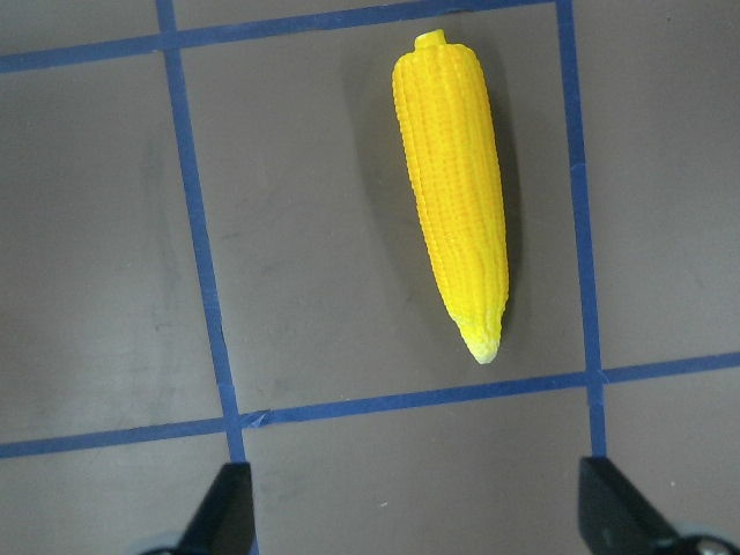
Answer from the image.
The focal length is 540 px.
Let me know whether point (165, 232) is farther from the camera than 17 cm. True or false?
True.
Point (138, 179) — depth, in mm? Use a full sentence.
Point (138, 179) lies at roughly 325 mm from the camera.
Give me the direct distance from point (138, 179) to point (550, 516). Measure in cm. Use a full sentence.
distance from point (138, 179) to point (550, 516) is roughly 34.4 cm
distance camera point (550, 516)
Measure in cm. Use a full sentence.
Relative to the camera, point (550, 516) sits at a depth of 36.1 cm.
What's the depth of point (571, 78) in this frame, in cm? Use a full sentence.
From the viewpoint of this photo, point (571, 78) is 32.1 cm away.
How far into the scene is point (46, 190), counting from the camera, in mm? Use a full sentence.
The estimated depth of point (46, 190) from the camera is 325 mm.
